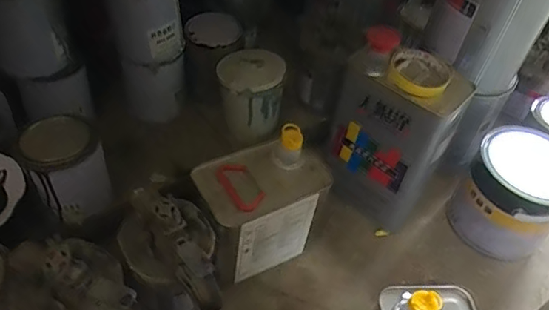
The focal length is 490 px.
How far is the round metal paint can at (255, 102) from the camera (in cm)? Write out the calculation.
Edges: (252, 48), (252, 143)
Real size ~ 15.8 cm
Apparent size = 143 - 48 = 95 px
Depth = focal length * real size / apparent size = 490 * 15.8 / 95 = 81.5 cm
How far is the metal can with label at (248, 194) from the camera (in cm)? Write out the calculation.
Edges: (215, 247), (331, 176)
Real size ~ 19.7 cm
Apparent size = sqrt((331 - 215)**2 + (247 - 176)**2) = 136 px
Depth = focal length * real size / apparent size = 490 * 19.7 / 136 = 71.0 cm
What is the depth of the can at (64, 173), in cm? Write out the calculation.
Edges: (39, 119), (98, 213)
Real size ~ 15.2 cm
Apparent size = sqrt((98 - 39)**2 + (213 - 119)**2) = 111 px
Depth = focal length * real size / apparent size = 490 * 15.2 / 111 = 67.1 cm
